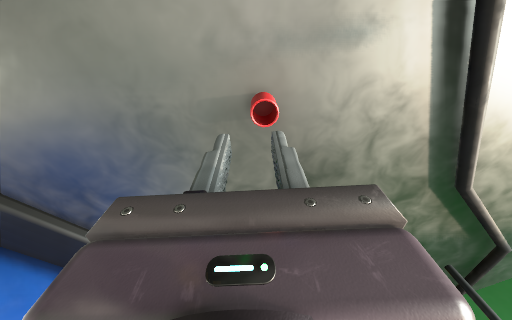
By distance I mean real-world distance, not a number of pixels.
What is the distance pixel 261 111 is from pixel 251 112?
4.7 centimetres

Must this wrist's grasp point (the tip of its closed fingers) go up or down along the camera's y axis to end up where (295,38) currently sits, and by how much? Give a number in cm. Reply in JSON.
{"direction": "up", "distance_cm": 14.8}

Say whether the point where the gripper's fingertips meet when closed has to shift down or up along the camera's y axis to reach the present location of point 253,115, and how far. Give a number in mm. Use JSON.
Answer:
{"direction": "up", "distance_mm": 50}

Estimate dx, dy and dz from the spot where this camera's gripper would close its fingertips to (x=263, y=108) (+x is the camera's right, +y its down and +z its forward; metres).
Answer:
(0.016, -0.066, 0.131)

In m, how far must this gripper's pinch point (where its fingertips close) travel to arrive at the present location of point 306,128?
0.181

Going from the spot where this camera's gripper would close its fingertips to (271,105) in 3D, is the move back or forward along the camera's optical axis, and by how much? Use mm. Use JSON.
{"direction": "forward", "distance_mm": 129}

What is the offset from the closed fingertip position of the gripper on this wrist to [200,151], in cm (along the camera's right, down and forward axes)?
(-9.6, 0.0, 17.2)

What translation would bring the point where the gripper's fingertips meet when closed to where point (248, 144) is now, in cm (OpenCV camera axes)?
(-0.9, -1.2, 16.6)

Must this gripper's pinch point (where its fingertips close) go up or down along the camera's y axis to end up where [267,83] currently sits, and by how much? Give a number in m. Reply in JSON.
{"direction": "up", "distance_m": 0.099}

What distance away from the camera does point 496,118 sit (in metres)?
0.311

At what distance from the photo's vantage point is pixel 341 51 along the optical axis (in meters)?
0.258

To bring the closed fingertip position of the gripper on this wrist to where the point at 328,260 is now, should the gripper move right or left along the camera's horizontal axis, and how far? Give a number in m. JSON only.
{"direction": "right", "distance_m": 0.025}

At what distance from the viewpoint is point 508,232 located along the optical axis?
0.465m

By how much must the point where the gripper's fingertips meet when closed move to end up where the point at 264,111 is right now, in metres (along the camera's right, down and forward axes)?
(0.018, -0.062, 0.133)

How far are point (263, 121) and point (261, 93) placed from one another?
0.041 m

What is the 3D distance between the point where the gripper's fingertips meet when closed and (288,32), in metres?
0.181

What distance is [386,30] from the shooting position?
0.246 meters

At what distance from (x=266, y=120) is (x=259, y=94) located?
39 mm

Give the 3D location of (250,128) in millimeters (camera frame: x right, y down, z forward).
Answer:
(-9, -53, 314)

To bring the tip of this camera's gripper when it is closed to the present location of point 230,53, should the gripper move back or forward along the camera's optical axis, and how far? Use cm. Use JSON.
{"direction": "forward", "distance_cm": 9.4}
